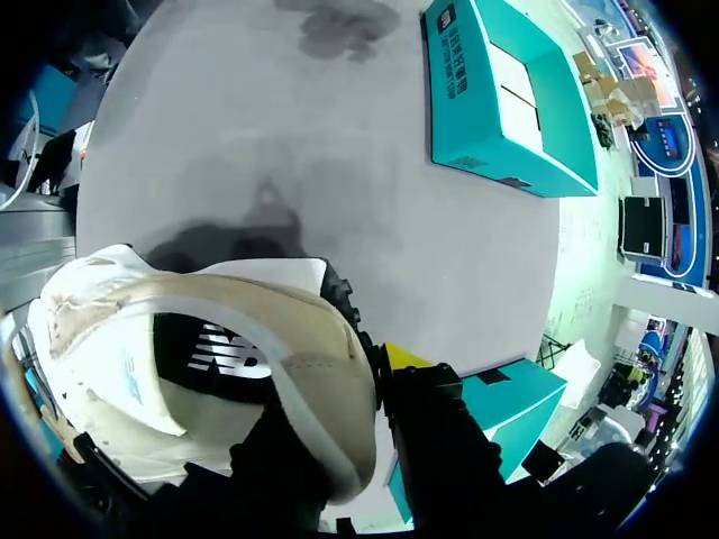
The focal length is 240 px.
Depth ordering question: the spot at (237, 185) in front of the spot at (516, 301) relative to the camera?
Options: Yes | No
Yes
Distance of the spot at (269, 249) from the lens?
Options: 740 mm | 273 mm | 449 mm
273 mm
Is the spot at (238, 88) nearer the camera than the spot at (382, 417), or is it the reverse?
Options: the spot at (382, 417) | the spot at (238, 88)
the spot at (238, 88)
